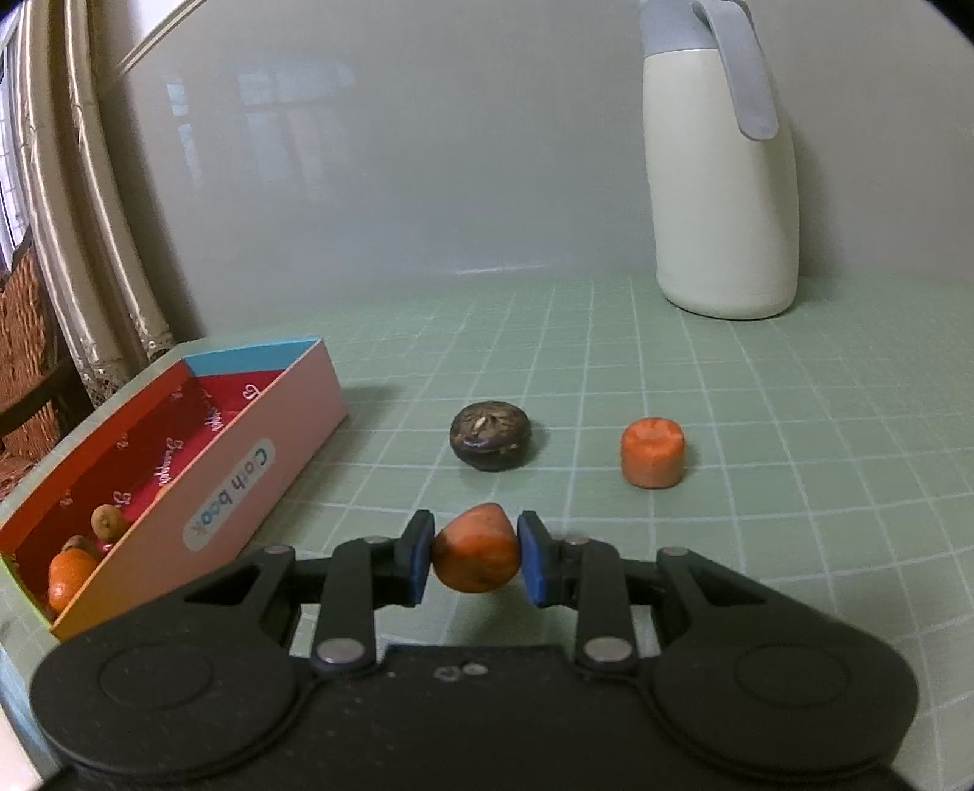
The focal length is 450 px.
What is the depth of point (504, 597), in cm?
16.5
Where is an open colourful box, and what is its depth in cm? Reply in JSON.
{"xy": [268, 419], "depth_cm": 23.4}
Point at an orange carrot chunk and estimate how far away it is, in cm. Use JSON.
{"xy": [476, 555], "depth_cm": 12.4}
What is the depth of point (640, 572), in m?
0.088
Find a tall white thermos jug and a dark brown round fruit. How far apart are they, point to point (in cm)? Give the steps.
Tall white thermos jug: at (721, 165), depth ≈ 24.4 cm
Dark brown round fruit: at (492, 434), depth ≈ 22.1 cm
Offset across the image ≈ 24.3 cm
Depth offset = 24.4 - 22.1 = 2.3 cm
Total distance = √(offset across the image² + depth offset²) = √(24.3² + 2.3²) = 24.4 cm
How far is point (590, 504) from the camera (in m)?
0.196
